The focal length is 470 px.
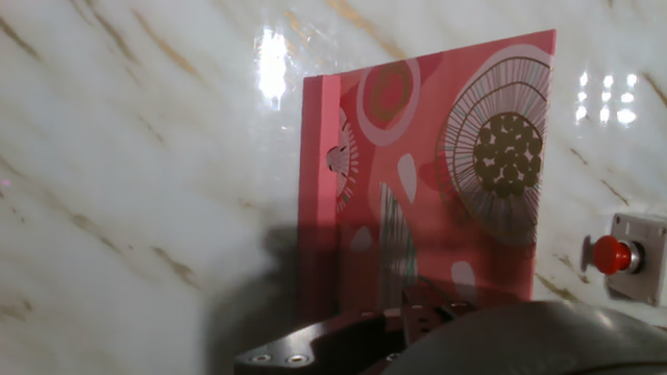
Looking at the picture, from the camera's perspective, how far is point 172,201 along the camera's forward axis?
40.7cm

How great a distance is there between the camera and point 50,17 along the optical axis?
379mm

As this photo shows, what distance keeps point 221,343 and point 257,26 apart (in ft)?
0.917

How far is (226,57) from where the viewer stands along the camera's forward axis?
0.398 m

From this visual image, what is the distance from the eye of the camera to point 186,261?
0.414m

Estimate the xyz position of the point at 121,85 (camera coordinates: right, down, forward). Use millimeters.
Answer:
(-181, -86, 392)

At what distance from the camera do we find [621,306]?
1.510 ft

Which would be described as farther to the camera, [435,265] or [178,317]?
[178,317]

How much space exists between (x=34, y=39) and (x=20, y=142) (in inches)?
3.32

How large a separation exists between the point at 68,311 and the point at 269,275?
0.173 meters

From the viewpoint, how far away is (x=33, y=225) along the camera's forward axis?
0.396 meters

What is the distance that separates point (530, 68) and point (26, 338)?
1.452 feet

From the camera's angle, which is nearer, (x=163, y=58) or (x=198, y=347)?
(x=163, y=58)

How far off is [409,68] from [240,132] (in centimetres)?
16.5

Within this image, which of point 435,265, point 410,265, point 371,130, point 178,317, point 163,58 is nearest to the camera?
point 435,265

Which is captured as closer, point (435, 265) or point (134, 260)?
point (435, 265)

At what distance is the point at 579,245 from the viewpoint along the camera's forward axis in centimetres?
45.2

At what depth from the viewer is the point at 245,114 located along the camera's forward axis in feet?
1.328

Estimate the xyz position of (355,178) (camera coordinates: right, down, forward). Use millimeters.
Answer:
(12, -9, 369)

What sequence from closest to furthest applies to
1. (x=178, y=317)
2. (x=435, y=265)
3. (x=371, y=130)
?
(x=435, y=265), (x=371, y=130), (x=178, y=317)

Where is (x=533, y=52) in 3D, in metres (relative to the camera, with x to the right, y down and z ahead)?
(0.094, -0.067, 0.231)

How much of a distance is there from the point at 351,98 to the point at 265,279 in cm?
17.8

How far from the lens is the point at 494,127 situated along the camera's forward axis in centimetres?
25.2
